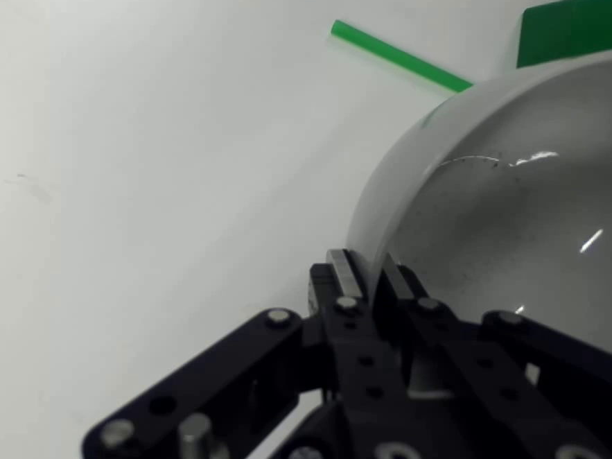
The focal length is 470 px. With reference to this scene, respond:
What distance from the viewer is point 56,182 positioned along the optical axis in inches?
11.44

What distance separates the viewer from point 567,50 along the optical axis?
26.9 centimetres

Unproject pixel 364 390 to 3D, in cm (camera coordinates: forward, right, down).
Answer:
(9.0, 1.1, 3.0)

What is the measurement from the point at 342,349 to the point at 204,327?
24.9cm

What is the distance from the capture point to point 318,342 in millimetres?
121

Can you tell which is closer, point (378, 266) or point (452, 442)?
point (452, 442)

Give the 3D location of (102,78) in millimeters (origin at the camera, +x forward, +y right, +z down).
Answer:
(278, -123, -91)

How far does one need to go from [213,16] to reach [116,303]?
197 millimetres

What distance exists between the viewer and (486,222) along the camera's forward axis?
0.228 metres

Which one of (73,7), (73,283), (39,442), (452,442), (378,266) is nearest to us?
(452,442)

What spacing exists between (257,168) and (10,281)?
0.184 meters

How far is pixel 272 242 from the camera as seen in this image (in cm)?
32.3

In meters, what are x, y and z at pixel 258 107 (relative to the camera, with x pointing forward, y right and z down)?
(0.296, -0.030, -0.077)

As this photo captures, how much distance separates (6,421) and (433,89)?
0.381m

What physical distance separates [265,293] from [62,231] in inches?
5.63

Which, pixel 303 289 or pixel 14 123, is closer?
pixel 14 123

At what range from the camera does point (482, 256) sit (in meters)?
0.233

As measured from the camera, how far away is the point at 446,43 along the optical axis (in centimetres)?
30.3

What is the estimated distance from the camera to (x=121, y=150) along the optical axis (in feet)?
0.955

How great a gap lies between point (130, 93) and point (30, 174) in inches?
3.25

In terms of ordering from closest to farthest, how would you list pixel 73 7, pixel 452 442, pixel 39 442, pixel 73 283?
pixel 452 442 → pixel 73 7 → pixel 73 283 → pixel 39 442

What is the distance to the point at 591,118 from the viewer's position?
188 mm
